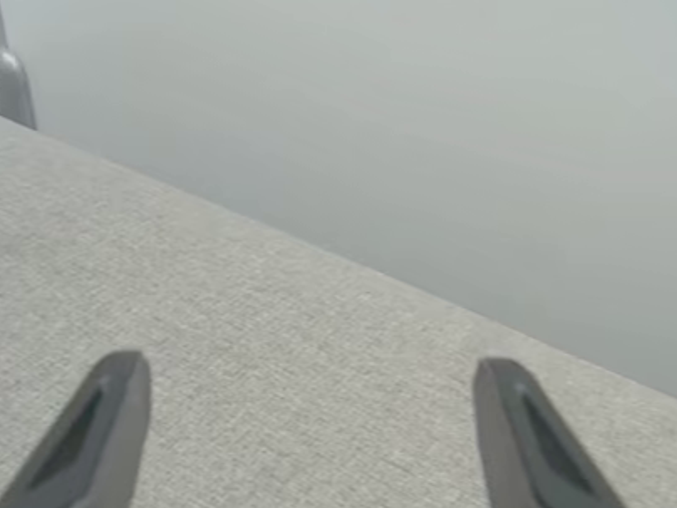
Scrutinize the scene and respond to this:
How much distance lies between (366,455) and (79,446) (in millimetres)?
225

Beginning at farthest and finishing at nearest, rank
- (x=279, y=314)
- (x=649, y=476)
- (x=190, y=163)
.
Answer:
(x=190, y=163) > (x=279, y=314) > (x=649, y=476)

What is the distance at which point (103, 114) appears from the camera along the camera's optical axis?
2.570 feet

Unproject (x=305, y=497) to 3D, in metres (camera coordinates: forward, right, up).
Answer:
(0.283, -0.012, -0.085)

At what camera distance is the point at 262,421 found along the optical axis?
30.8cm

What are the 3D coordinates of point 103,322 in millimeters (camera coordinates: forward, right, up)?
(341, -100, -29)

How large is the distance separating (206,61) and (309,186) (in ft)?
0.424

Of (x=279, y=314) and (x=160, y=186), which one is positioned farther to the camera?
(x=160, y=186)

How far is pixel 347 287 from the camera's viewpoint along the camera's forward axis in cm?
39.4

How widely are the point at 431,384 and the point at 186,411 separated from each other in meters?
0.102

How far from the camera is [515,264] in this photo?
23.14 inches

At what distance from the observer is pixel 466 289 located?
62.4cm

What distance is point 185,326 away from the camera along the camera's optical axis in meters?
0.346

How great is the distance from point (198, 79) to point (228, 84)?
3.4cm

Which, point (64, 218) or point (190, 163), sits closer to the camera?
point (64, 218)

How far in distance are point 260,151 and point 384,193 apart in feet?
0.392

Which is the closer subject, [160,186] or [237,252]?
[237,252]

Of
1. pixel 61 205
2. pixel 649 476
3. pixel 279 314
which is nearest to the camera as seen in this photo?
pixel 649 476

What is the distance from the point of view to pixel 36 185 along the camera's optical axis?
43.2 cm

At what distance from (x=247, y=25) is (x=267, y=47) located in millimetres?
23

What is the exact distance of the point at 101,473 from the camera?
0.084m

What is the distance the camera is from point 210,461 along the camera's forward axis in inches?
11.40

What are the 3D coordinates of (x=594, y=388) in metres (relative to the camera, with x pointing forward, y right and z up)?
(0.360, 0.109, -0.058)
